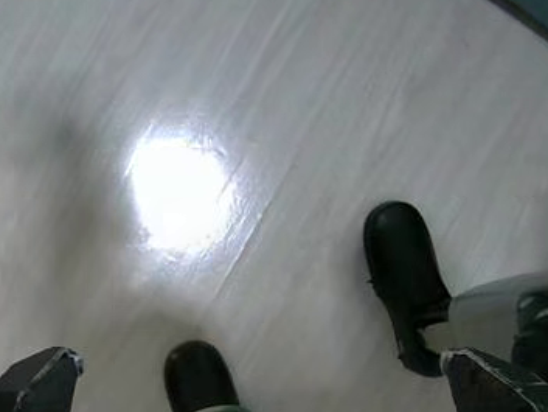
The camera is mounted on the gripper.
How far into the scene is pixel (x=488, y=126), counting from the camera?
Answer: 67.4 centimeters or so.
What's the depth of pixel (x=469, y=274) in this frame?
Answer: Around 66.0 centimeters.
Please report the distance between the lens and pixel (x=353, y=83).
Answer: Roughly 65.2 centimeters.
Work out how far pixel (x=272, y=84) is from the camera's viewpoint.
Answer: Pixel (x=272, y=84) sits about 64.0 centimeters away.
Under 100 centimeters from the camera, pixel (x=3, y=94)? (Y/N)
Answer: Y
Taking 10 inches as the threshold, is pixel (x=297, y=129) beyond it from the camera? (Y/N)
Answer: Y
